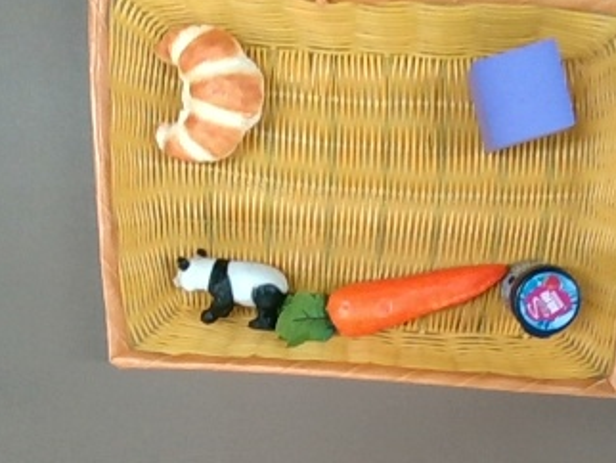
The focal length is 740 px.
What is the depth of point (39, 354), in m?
0.63
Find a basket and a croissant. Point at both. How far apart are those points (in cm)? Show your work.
Basket: at (362, 180), depth ≈ 59.1 cm
Croissant: at (222, 81), depth ≈ 53.2 cm
Offset across the image ≈ 11.5 cm
Depth offset = 59.1 - 53.2 = 5.9 cm
Straight-line distance = √(offset across the image² + depth offset²) = √(11.5² + 5.9²) = 12.9 cm
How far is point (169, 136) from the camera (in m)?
0.56
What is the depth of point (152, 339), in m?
0.58
